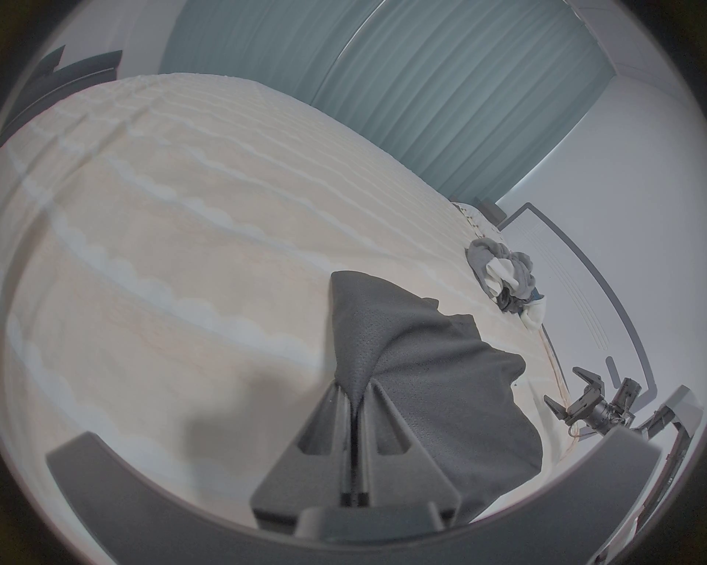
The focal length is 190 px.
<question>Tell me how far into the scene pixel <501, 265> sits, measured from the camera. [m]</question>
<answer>Roughly 0.408 m.</answer>
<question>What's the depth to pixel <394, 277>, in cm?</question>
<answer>The depth is 20.8 cm.</answer>
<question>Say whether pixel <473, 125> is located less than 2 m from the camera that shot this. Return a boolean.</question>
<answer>True</answer>
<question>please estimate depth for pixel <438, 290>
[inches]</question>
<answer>10.0 in, roughly.</answer>
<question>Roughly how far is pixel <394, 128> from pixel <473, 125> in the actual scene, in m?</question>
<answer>~0.608 m</answer>
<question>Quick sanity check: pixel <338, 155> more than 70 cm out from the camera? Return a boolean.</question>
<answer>False</answer>
